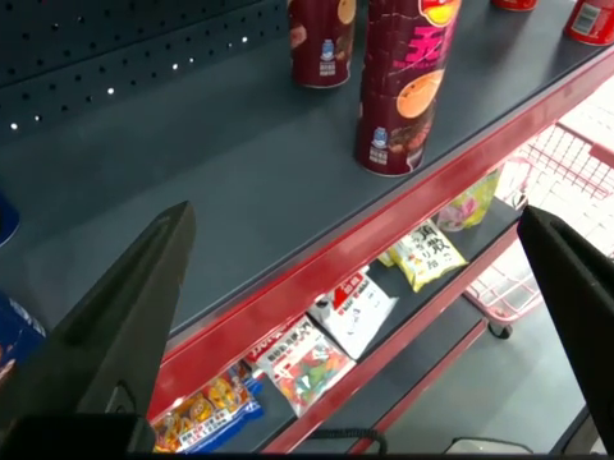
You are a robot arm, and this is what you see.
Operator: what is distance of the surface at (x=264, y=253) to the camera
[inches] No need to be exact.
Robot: approx. 13 in
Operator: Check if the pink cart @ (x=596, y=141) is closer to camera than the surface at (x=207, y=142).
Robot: no
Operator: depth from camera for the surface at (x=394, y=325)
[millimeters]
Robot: approx. 740 mm
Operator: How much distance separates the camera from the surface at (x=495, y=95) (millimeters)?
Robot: approx. 460 mm
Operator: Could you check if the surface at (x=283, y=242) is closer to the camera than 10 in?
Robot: no
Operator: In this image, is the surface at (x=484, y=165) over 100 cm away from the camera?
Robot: no
